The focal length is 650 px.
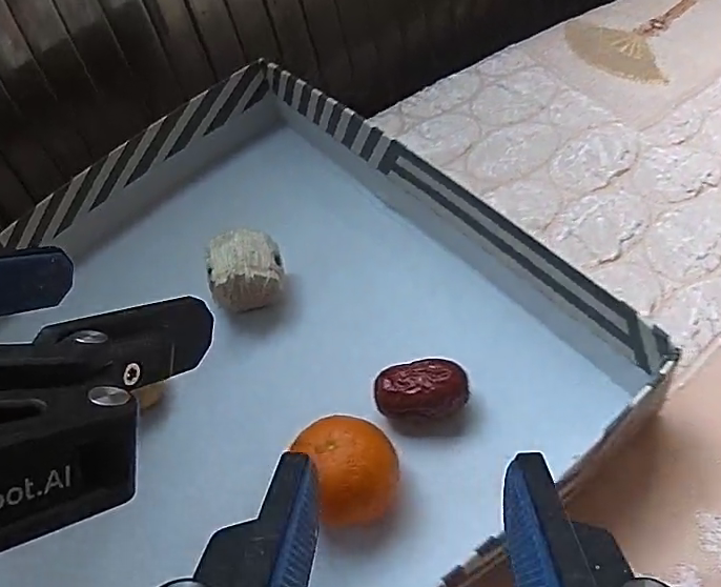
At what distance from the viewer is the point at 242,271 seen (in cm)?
22.1

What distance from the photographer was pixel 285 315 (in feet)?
0.78

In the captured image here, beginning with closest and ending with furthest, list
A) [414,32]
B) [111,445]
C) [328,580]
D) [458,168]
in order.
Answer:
[111,445] < [328,580] < [458,168] < [414,32]

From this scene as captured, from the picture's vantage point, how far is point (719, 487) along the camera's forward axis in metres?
0.17

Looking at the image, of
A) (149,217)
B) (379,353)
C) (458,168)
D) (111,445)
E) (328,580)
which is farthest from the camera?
(149,217)

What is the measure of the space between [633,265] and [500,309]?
5.3 cm

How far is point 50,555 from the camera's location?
196mm

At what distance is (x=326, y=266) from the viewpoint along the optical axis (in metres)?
0.25

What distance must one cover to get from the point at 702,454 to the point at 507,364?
0.07 m

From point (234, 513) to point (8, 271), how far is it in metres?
0.10

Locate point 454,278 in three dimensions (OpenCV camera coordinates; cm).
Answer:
(3.4, -0.5, 23.1)

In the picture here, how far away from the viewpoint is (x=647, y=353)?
0.17 m

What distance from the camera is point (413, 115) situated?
0.973ft

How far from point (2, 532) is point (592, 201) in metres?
0.23

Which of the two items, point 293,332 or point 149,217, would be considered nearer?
point 293,332

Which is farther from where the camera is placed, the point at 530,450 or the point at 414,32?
the point at 414,32

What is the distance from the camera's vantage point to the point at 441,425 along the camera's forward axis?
197 mm

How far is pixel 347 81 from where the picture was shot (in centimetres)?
42.4

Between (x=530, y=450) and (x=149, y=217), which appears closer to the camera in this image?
(x=530, y=450)

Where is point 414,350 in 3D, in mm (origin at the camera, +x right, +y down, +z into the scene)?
(18, 19, 216)

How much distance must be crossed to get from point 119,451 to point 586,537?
7.5 cm

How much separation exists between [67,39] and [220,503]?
252 mm

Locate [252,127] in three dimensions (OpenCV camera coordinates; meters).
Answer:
(-0.052, -0.079, 0.302)
